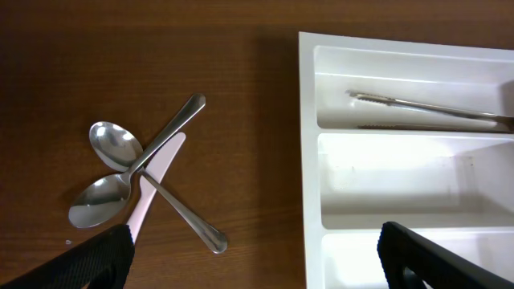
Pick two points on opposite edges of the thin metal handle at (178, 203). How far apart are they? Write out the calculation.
Real size ≈ 11.3 cm
Opposite edges: (151, 176), (224, 249)
Size in pixels = √((224 - 151)² + (249 - 176)²) = 103 px
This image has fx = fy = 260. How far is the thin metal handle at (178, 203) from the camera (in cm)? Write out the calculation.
Distance from the camera = focal length × real size / size in pixels = 260 × 11.3 / 103 = 28.5 cm
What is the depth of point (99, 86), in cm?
30.7
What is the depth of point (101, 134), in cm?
27.5
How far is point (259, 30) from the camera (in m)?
0.348
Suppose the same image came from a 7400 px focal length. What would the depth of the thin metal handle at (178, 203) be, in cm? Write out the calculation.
Distance from the camera = focal length × real size / size in pixels = 7400 × 11.3 / 103 = 811.8 cm
